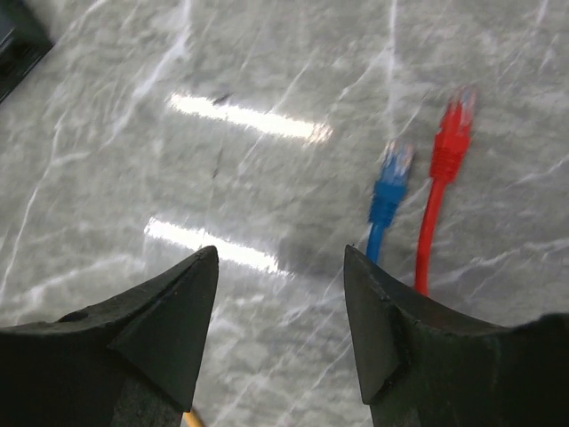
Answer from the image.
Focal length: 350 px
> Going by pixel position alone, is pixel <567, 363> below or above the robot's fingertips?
below
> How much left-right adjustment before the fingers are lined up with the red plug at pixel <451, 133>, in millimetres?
right by 78
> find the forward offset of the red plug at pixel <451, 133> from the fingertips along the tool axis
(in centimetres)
4.9
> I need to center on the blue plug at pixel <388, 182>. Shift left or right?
right
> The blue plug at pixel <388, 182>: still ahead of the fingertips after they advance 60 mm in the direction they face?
no
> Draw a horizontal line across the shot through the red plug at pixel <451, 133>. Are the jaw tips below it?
yes
